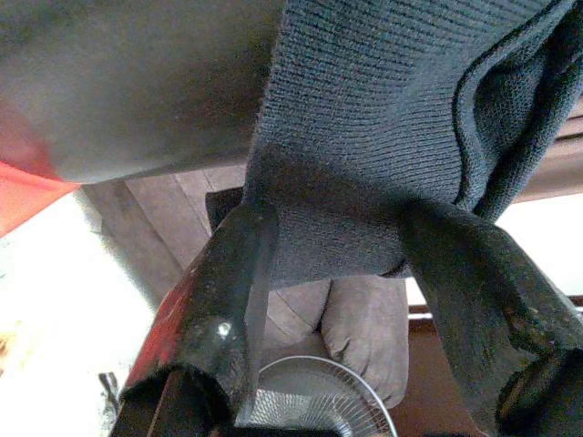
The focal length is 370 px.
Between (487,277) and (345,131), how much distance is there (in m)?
0.045

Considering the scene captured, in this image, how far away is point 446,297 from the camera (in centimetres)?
7.7

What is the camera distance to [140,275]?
2.759 ft

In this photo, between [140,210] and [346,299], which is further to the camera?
[346,299]

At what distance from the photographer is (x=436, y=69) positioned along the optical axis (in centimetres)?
8.2

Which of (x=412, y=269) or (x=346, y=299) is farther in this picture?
(x=346, y=299)

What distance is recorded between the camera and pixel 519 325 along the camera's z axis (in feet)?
0.193

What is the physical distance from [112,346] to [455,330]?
90.0cm

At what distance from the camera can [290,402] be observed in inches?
31.89

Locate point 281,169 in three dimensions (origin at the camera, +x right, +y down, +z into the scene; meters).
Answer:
(-0.002, -0.012, 0.095)

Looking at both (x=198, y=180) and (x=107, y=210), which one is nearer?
(x=198, y=180)

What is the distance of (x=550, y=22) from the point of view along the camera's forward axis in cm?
7.9

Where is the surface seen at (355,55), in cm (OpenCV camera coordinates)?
(1.3, -3.2, 7.4)

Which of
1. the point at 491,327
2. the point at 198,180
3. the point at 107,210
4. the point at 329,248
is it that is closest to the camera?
the point at 491,327

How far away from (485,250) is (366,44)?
0.151 ft

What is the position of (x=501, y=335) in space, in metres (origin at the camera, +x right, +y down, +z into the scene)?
(0.035, 0.020, 0.062)

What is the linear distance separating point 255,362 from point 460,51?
7.6cm

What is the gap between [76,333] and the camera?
2.443 feet

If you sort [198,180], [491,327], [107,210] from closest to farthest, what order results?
[491,327], [198,180], [107,210]

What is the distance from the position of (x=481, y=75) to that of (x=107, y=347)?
2.977 feet

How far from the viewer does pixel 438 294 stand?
0.266ft

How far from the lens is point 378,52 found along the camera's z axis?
74mm

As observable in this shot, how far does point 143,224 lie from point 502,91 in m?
0.697
